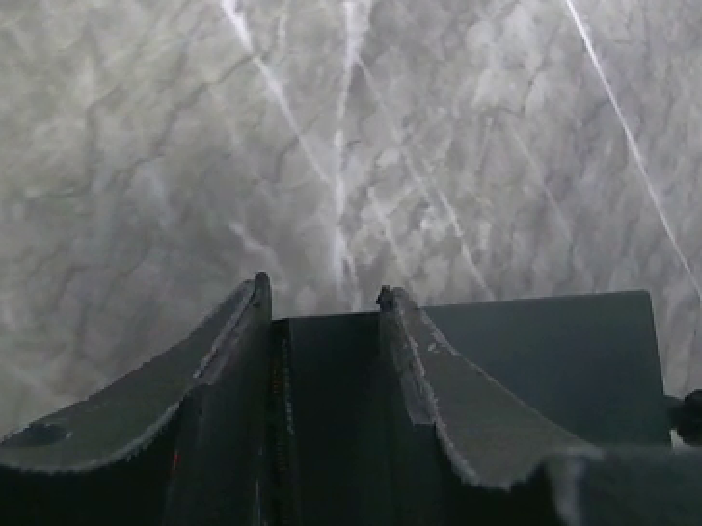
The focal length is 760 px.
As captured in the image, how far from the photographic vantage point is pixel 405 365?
0.341ft

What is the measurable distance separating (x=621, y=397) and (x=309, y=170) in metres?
0.09

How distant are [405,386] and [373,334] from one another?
0.06 meters

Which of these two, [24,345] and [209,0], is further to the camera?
[209,0]

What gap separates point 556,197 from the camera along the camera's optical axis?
8.39 inches

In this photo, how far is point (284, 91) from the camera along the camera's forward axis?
17.8cm

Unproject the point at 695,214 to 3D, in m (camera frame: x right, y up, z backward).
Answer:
(0.110, 0.016, -0.240)

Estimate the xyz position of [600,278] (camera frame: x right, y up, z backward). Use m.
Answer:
(0.072, -0.004, -0.217)

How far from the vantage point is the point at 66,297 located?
151 mm

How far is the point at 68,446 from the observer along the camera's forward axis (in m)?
0.07

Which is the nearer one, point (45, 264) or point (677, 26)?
point (45, 264)

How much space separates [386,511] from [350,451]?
0.01m

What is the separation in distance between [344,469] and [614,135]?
138 mm

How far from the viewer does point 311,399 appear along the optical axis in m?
0.15

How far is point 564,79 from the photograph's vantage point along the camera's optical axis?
0.725 feet

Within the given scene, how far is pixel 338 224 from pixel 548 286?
65 mm

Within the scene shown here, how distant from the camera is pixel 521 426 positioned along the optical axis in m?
0.08

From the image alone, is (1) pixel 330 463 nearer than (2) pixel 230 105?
Yes

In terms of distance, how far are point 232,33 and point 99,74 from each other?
0.03 meters

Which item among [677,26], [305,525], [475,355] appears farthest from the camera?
[677,26]

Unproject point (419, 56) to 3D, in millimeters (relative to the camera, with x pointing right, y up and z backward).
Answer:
(18, 55, -198)

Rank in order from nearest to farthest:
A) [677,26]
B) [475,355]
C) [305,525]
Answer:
[305,525], [475,355], [677,26]

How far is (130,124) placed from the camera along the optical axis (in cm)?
16.0
